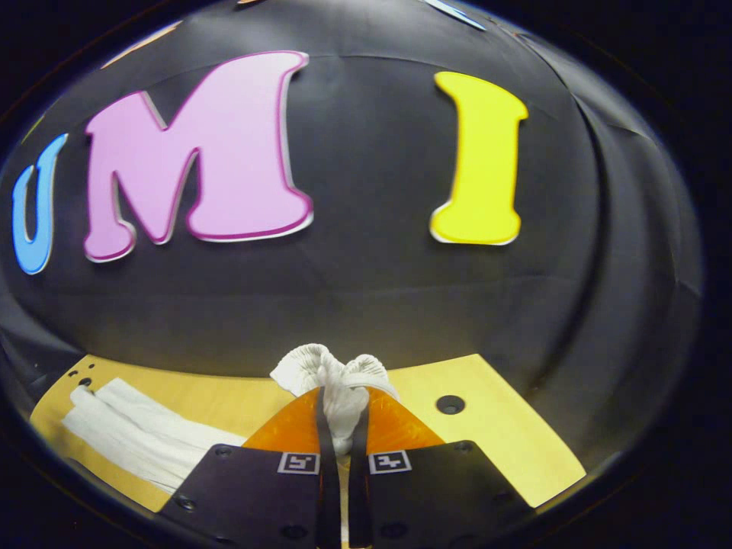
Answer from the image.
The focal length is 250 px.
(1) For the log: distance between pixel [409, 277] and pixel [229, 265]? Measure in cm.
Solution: 26.6 centimeters
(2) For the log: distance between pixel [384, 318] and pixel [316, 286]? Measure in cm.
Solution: 13.1 centimeters
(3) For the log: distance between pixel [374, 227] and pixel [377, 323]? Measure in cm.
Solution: 18.1 centimeters
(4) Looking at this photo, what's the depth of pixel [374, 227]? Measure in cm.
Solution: 31.7 centimeters
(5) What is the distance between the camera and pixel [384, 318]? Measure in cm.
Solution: 39.5 centimeters
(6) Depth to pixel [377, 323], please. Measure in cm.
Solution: 39.7 centimeters
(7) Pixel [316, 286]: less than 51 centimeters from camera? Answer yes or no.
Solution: yes
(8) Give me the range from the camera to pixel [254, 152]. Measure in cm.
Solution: 23.3 centimeters
